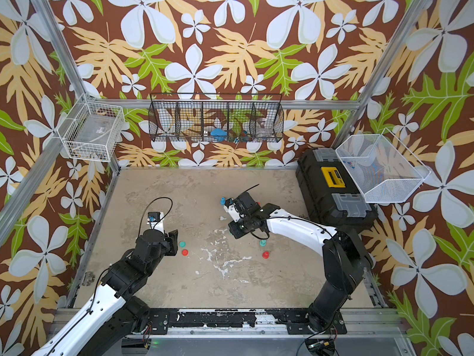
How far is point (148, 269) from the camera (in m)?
0.575
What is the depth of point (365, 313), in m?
0.791
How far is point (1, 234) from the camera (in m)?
0.539
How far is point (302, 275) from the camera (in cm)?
86.6
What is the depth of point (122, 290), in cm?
49.8
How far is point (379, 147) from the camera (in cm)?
86.5
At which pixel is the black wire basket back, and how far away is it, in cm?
(219, 118), 100.5 cm
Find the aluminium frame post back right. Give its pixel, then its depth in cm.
(373, 89), 88.4 cm
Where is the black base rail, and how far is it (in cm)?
(158, 322), 75.8 cm
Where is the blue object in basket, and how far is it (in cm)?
(219, 133), 96.5 cm
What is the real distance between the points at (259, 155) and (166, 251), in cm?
77.8
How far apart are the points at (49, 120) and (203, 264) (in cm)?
77.6
